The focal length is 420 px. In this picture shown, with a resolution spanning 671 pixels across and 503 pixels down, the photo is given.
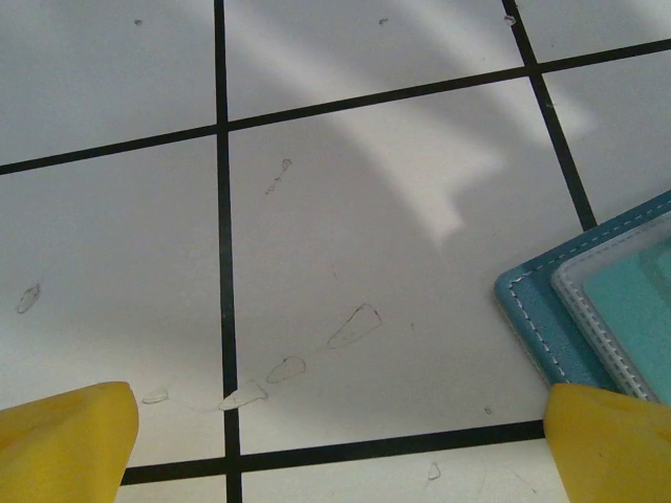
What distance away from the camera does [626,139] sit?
0.115 m

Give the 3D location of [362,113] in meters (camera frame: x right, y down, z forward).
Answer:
(0.009, -0.044, 0.130)

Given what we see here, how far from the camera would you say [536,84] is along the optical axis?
12.5 centimetres

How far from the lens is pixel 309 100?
13.5 cm

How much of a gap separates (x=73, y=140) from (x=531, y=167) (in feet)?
0.489

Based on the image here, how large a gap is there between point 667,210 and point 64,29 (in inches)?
8.37

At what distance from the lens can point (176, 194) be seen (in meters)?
0.130

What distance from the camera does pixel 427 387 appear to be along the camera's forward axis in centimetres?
10.2

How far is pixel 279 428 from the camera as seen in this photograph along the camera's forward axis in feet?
0.339

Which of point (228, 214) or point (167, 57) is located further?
point (167, 57)

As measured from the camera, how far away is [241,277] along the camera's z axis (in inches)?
4.64

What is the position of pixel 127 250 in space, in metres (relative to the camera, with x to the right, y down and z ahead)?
(-0.063, -0.001, 0.126)

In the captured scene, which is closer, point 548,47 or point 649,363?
point 649,363

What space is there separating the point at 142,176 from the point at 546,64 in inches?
5.22

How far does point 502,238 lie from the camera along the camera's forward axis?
0.111 m

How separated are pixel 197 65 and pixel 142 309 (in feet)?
0.288
